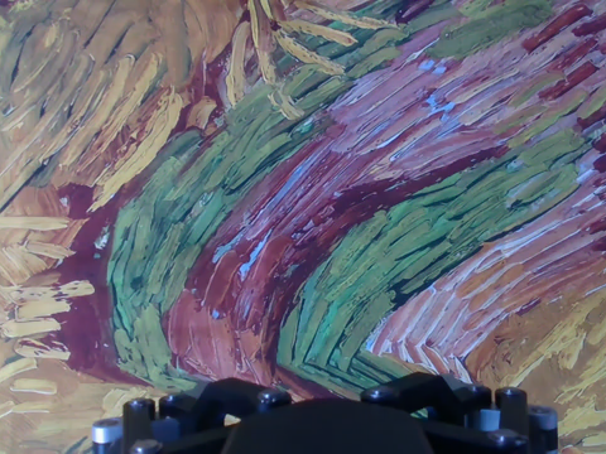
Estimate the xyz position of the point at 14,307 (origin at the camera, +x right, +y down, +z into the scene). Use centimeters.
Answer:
(-21.0, 5.8, 43.1)

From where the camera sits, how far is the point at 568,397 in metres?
0.42

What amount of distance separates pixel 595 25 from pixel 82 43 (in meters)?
0.38

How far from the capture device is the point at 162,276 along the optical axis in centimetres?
42.6

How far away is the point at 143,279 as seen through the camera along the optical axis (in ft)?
1.40

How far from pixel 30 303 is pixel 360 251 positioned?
0.799 ft

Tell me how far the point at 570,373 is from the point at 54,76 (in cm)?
44.0

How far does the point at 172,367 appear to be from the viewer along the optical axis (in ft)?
1.41

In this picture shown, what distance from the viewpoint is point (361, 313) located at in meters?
0.42

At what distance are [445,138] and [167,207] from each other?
0.697 feet

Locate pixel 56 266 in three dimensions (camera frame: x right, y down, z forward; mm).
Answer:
(-180, 29, 430)

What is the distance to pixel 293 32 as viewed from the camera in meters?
0.42

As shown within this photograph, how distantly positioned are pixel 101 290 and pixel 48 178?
9.1cm

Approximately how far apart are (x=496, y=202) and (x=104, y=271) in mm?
295

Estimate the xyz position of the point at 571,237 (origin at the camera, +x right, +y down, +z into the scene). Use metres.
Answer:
(0.201, 0.008, 0.418)

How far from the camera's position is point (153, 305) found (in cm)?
42.8

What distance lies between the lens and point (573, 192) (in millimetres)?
417

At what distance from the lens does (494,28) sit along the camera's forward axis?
0.42 meters
